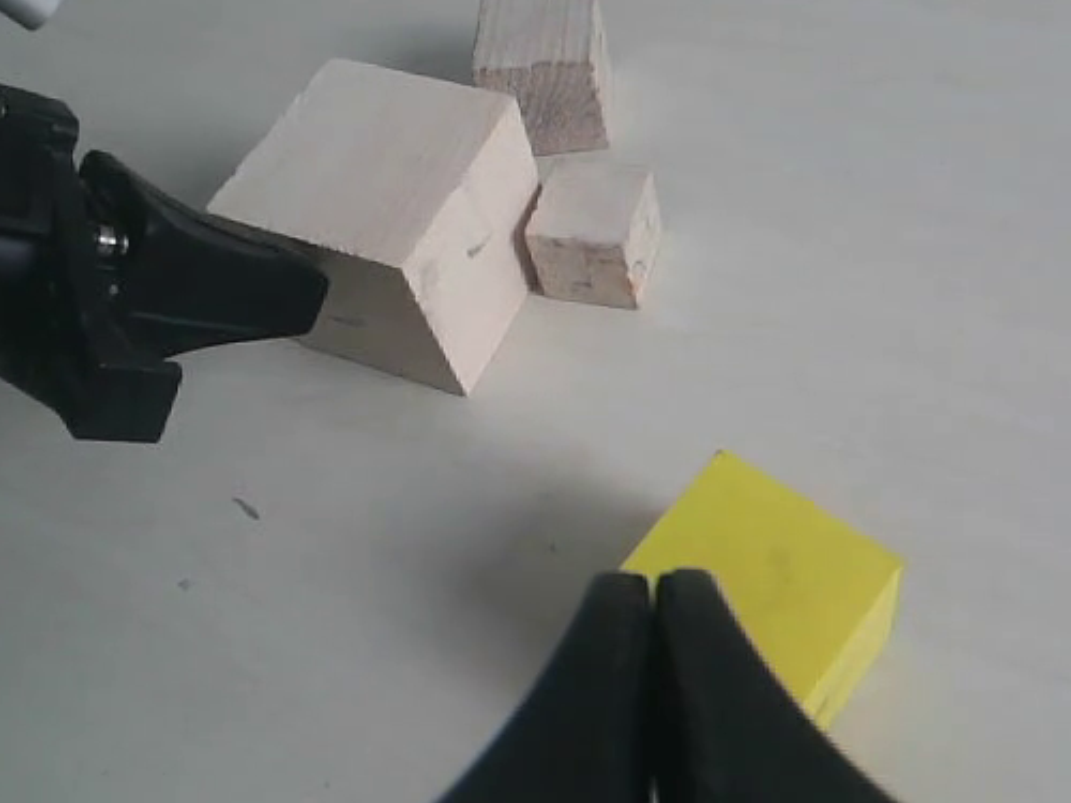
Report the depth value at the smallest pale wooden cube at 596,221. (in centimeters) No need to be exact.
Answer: roughly 38 cm
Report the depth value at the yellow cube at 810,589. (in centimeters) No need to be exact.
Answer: roughly 28 cm
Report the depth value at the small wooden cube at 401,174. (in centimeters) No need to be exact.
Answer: roughly 35 cm
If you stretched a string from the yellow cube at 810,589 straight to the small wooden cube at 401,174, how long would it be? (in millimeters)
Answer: roughly 191 mm
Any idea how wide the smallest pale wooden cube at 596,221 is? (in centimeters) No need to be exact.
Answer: roughly 5 cm
